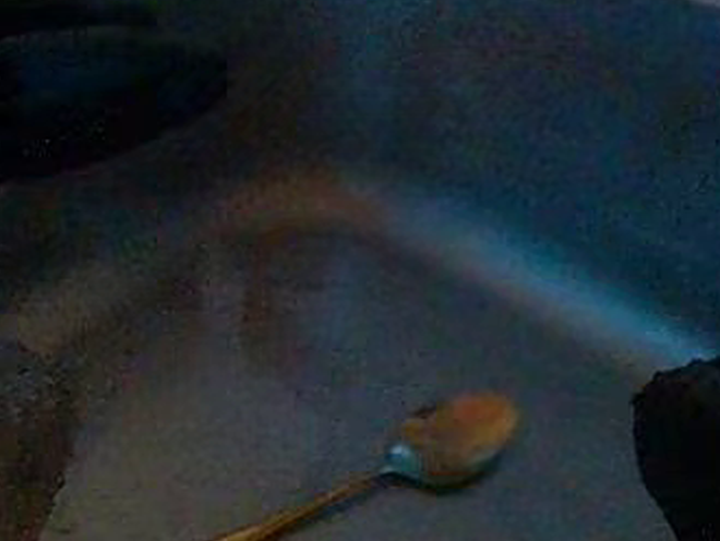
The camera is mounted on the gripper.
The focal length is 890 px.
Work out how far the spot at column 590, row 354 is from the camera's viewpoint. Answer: 431 millimetres.
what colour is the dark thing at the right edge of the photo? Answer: black
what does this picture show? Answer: a dim, blurry view of a spoon lying on a greyish surface, with dark shapes at the edges and a bluish streak of light behind it.
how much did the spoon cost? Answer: can't tell from a photo
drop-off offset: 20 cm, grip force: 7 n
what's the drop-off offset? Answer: the drop-off offset is 20 cm.
